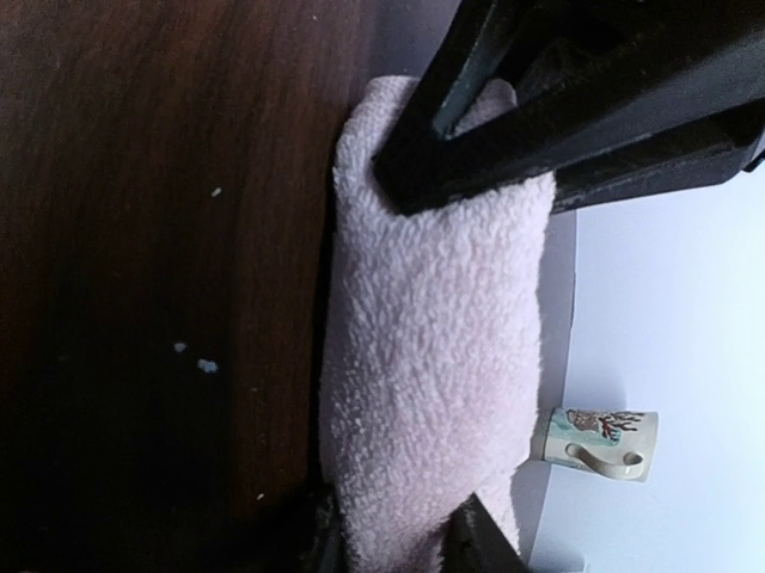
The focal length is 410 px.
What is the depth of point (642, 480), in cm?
38.4
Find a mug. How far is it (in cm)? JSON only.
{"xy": [612, 444], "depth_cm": 40.0}
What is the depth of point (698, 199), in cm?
45.6
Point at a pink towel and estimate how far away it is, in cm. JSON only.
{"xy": [432, 373], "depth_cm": 7.3}
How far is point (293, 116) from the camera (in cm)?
8.3
